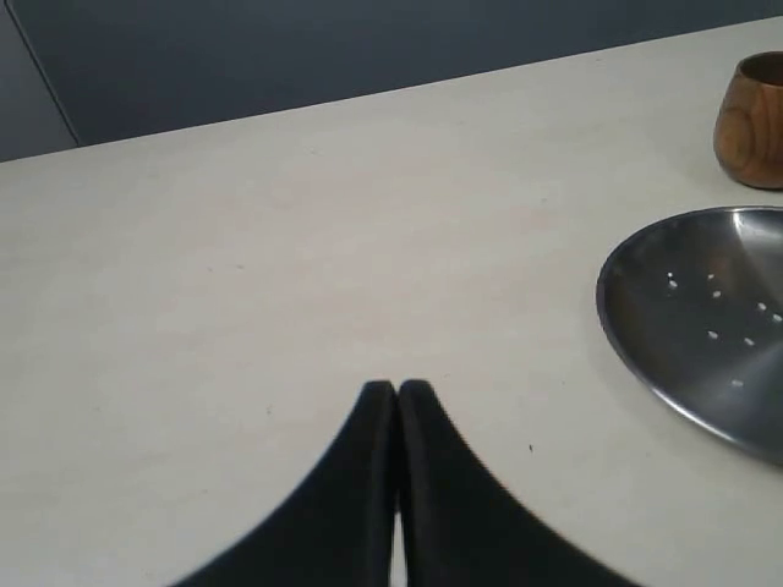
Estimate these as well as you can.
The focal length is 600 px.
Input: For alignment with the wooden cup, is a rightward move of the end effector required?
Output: yes
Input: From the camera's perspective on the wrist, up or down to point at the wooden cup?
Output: up
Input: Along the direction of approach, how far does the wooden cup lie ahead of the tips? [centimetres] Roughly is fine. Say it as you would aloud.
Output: thirty centimetres
